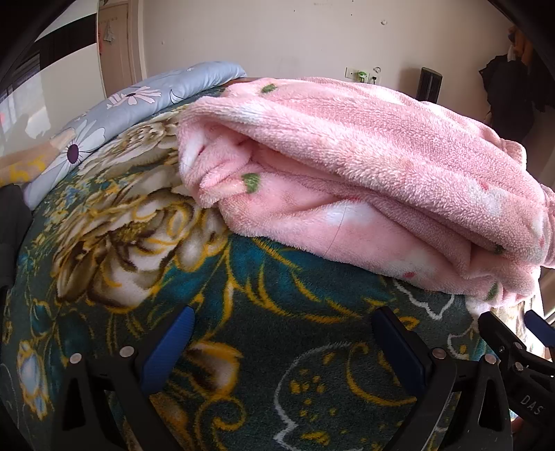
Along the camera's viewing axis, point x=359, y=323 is 107 mm out.
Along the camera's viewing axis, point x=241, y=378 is 87 mm out.
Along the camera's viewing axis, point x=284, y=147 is 90 mm out.
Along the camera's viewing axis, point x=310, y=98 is 92 mm out.
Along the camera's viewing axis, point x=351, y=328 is 105 mm out.
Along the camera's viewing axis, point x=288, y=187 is 121 mm out.
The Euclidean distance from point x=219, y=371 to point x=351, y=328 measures 73 mm.
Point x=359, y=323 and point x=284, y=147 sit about 99 mm from each other.
